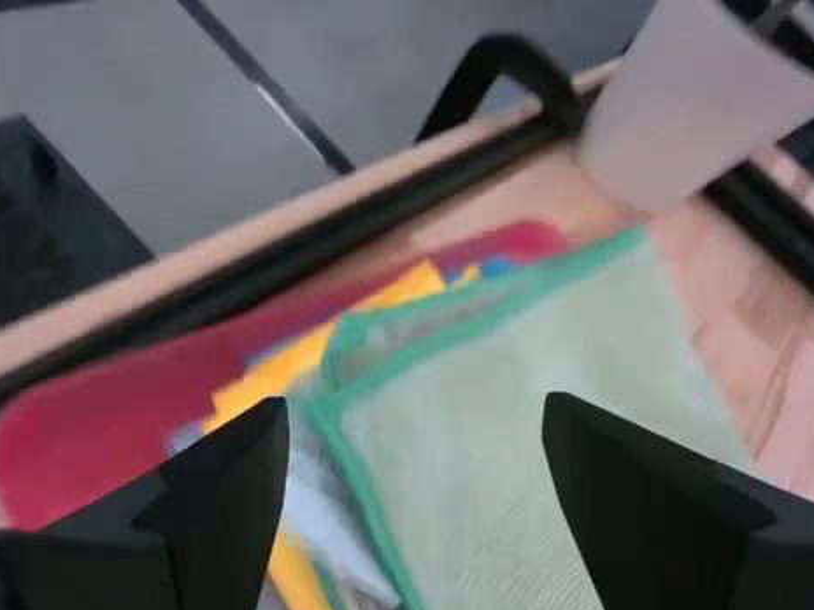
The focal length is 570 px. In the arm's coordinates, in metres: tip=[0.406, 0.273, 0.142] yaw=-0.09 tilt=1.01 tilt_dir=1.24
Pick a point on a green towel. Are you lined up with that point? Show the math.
Green towel: at (428, 423)
Where the gripper would land, going straight down: (326, 507)
Offset right in the picture ≈ 0.033 m
Offset up in the picture ≈ 0.030 m
Picture right, in the arm's axes = (cos(yaw), sin(yaw)) = (cos(-0.09), sin(-0.09)) = (0.996, -0.090)
Picture up, in the arm's axes = (-sin(yaw), cos(yaw)) = (0.090, 0.996)
Move = offset right × picture right + offset up × picture up = 0.033 × (0.996, -0.090) + 0.030 × (0.090, 0.996) = (0.036, 0.027) m
Target = tip + move = (0.406, 0.273) + (0.036, 0.027) = (0.442, 0.300) m
Distance to move = √(0.036² + 0.027²) = 0.045 m
Lined up (within 0.02 m)? 0.045 ≥ 0.02, so no
